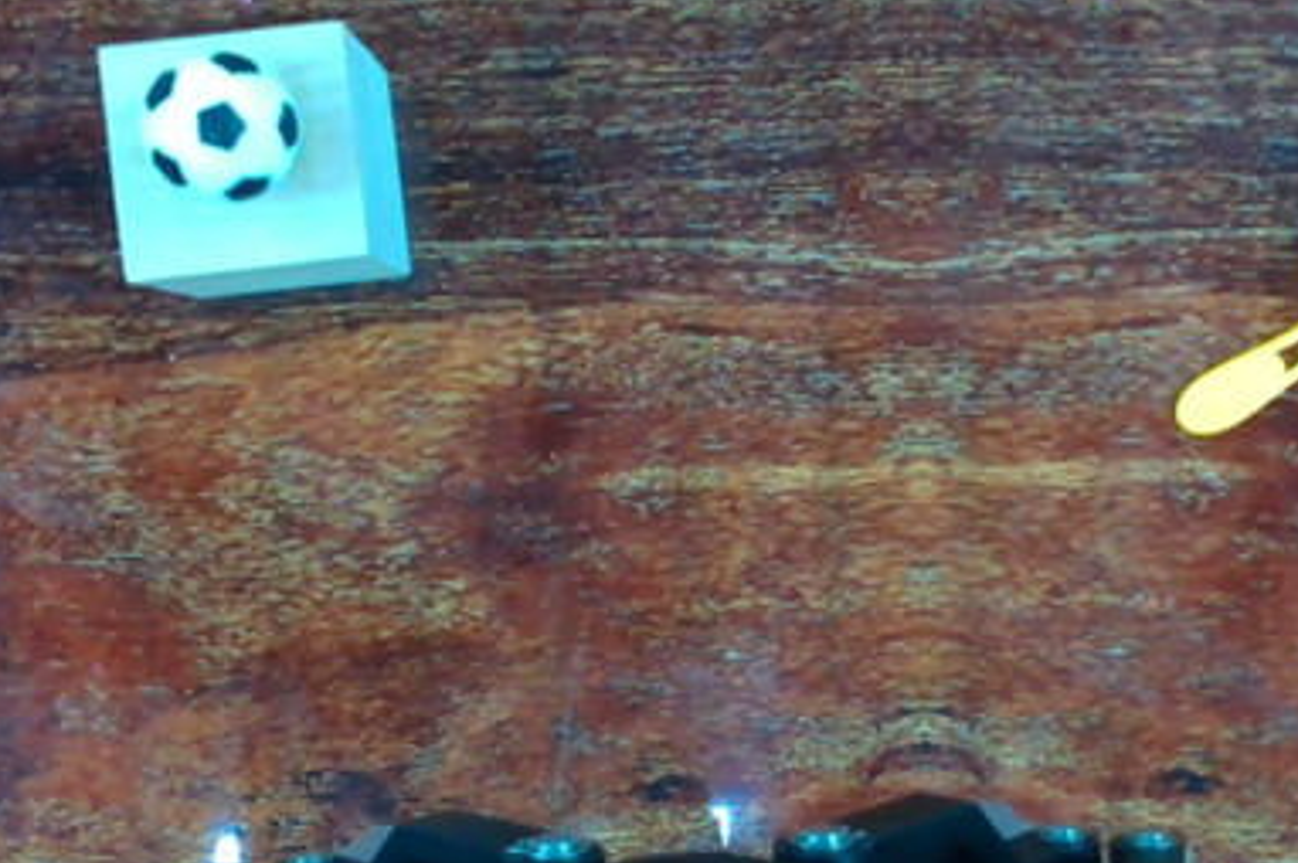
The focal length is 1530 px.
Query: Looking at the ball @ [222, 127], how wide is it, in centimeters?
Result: Close to 3.3 centimeters.
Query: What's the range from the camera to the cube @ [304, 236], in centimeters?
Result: About 38.2 centimeters from the camera.
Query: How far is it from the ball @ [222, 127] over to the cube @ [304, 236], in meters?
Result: I'd say 0.040 meters.
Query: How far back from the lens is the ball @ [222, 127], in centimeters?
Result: Its depth is about 35.0 centimeters.
